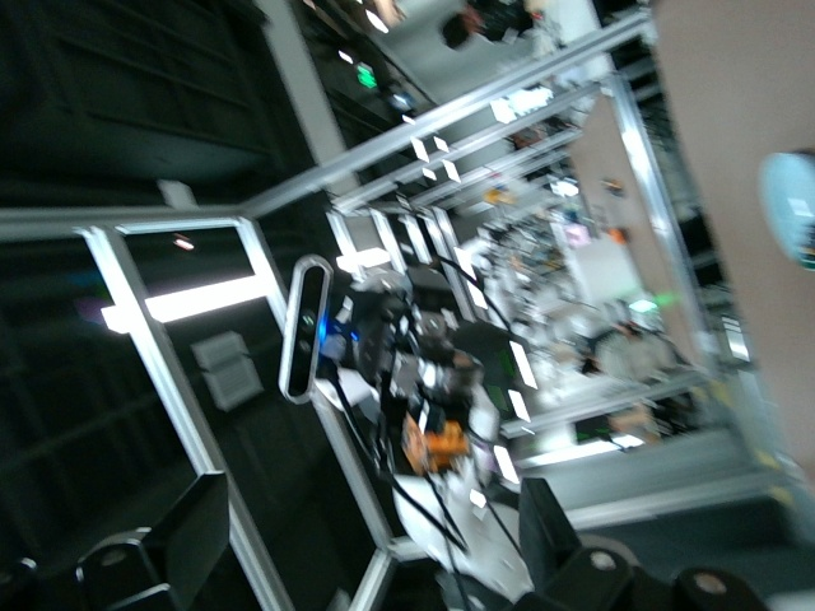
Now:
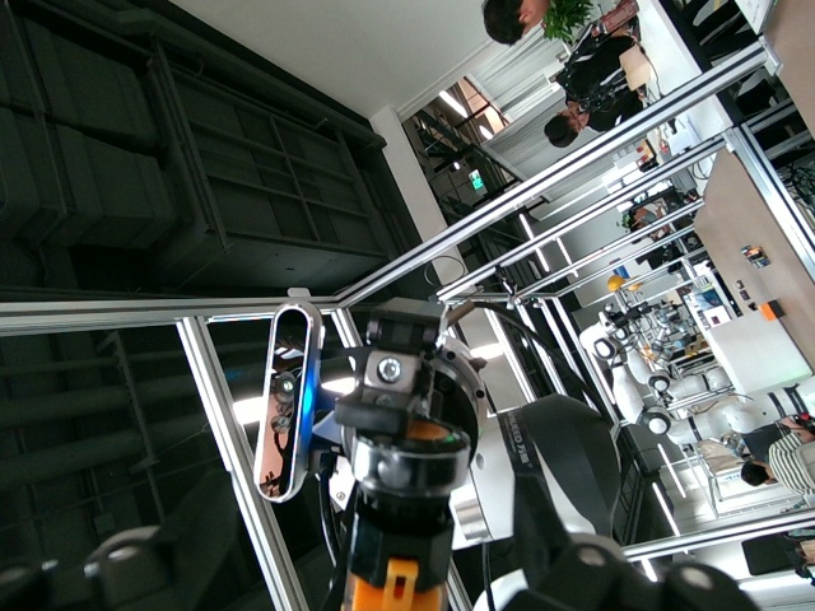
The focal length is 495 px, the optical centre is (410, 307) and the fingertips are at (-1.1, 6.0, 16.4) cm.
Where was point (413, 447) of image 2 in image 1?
[457, 367]
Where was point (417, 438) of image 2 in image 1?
[458, 362]
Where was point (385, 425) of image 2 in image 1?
[444, 357]
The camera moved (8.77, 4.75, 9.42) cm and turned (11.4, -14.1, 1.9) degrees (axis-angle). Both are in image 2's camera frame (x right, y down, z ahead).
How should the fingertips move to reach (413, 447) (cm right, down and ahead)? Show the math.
Match in image 1: (457, 367)
Lens distortion: small
With the camera's turn undone = (457, 367) rotated by (-11.4, 14.1, -1.9) degrees = (595, 474)
Disparity in x = 595 - 413 = 182 px
Pixels from centre = 595 - 410 = 185 px
Depth = (focal length × move right - pixels from centre × move ahead) / disparity = (495 × 8.77 - 185 × 9.42) / 182 = (4341.15 - 1742.7) / 182 = 2598.45 / 182 = 14.3 cm
Right of the camera = (x - centre x) × depth / focal length = (413 - 410) × 14.3 / 495 = 0.1 cm
Down from the camera = (y - centre y) × depth / focal length = (447 - 307) × 14.3 / 495 = 4.0 cm
Offset = (right, down, depth) - fingertips = (0.1, 4.0, 14.3) - (-1.1, 6.0, 16.4) = (1.2, -2.0, -2.1) cm
Between the fingers? no
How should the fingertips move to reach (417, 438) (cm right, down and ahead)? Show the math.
Match in image 1: (458, 362)
Lens distortion: small
With the camera's turn undone = (458, 362) rotated by (-11.4, 14.1, -1.9) degrees = (596, 468)
Disparity in x = 596 - 417 = 179 px
Pixels from centre = 596 - 410 = 186 px
Depth = (focal length × move right - pixels from centre × move ahead) / disparity = (495 × 8.77 - 186 × 9.42) / 179 = (4341.15 - 1752.12) / 179 = 2589.03 / 179 = 14.5 cm
Right of the camera = (x - centre x) × depth / focal length = (417 - 410) × 14.5 / 495 = 0.2 cm
Down from the camera = (y - centre y) × depth / focal length = (438 - 307) × 14.5 / 495 = 3.8 cm
Offset = (right, down, depth) - fingertips = (0.2, 3.8, 14.5) - (-1.1, 6.0, 16.4) = (1.3, -2.2, -1.9) cm
Between the fingers? no
